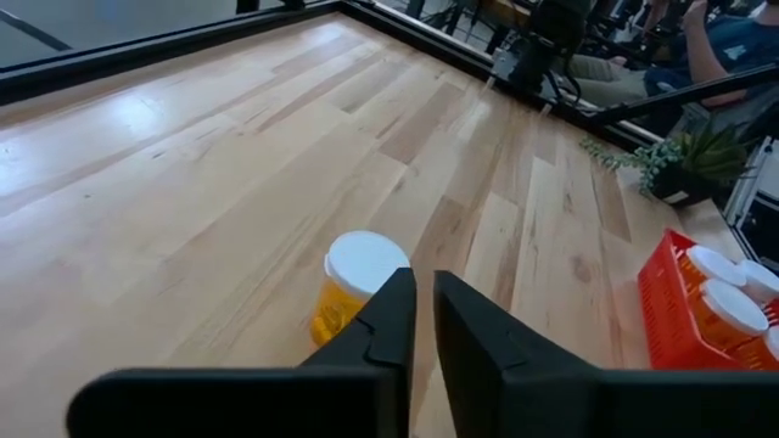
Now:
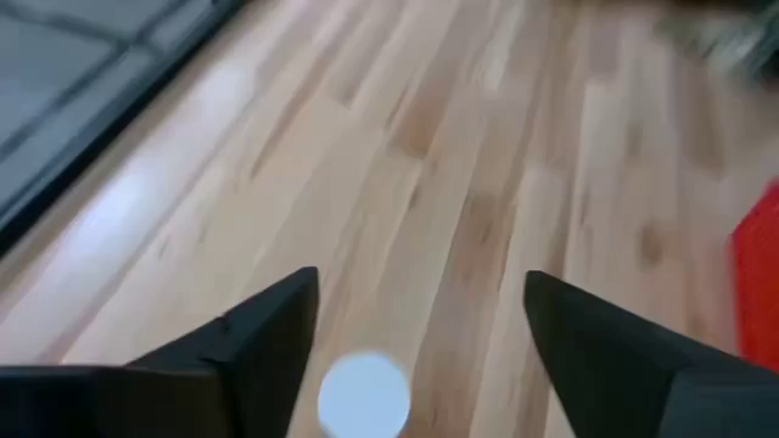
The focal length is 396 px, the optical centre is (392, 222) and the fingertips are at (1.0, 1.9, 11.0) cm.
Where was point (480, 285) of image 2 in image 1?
[449, 258]
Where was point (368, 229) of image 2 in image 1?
[355, 196]
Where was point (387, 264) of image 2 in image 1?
[371, 223]
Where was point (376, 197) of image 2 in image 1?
[366, 177]
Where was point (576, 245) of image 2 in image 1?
[526, 253]
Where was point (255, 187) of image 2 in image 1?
[258, 139]
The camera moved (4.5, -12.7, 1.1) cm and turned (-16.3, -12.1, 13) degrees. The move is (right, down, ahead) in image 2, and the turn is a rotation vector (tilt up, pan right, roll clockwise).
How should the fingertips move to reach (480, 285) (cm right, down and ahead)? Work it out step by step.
In image 1: (449, 258)
Lens distortion: small
Corrected for the turn = (449, 258) rotated by (16.3, 12.1, -13) degrees = (534, 119)
Shift in y = 119 - 285 = -166 px
Pixels from centre = 119 - 222 = -103 px
Depth = (focal length * move down - pixels from centre * move ahead) / shift = (396 * (-12.7) - (-103) * 1.1) / (-166) = (-5029.2 - (-113.3)) / (-166) = -4915.9 / (-166) = 29.6 cm
Right of the camera = (x - centre x) * depth / focal length = (480 - 392) * 29.6 / 396 = 6.6 cm
Down from the camera = (y - centre y) * depth / focal length = (285 - 222) * 29.6 / 396 = 4.7 cm
Offset = (right, down, depth) - fingertips = (6.6, 4.7, 29.6) - (1.0, 1.9, 11.0) = (5.6, 2.8, 18.6) cm
Is that point where the fingertips would close? no
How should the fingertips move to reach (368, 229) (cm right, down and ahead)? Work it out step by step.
In image 1: (355, 196)
Lens distortion: small
Corrected for the turn = (355, 196) rotated by (16.3, 12.1, -13) degrees = (420, 78)
Shift in y = 78 - 229 = -151 px
Pixels from centre = 78 - 222 = -144 px
Depth = (focal length * move down - pixels from centre * move ahead) / shift = (396 * (-12.7) - (-144) * 1.1) / (-151) = (-5029.2 - (-158.4)) / (-151) = -4870.8 / (-151) = 32.3 cm
Right of the camera = (x - centre x) * depth / focal length = (368 - 392) * 32.3 / 396 = -2.0 cm
Down from the camera = (y - centre y) * depth / focal length = (229 - 222) * 32.3 / 396 = 0.6 cm
Offset = (right, down, depth) - fingertips = (-2.0, 0.6, 32.3) - (1.0, 1.9, 11.0) = (-3.0, -1.3, 21.3) cm
Is that point where the fingertips would close? no
